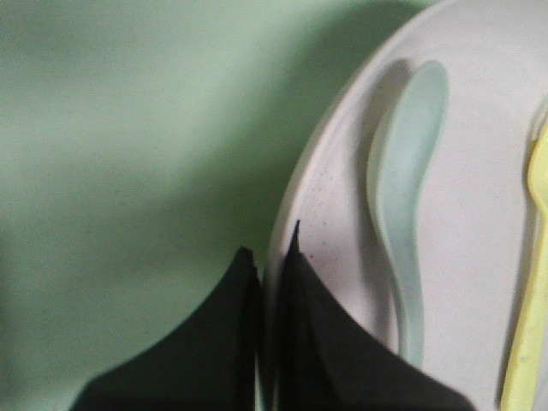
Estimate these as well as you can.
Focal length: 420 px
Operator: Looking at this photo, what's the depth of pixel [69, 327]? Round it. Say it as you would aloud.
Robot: Thirteen centimetres
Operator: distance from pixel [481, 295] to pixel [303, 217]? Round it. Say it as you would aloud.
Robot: Twelve centimetres
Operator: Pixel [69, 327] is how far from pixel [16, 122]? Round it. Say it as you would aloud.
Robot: Six centimetres
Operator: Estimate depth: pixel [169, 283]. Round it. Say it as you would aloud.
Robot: Fifteen centimetres
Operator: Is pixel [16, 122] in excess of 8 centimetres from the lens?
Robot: Yes
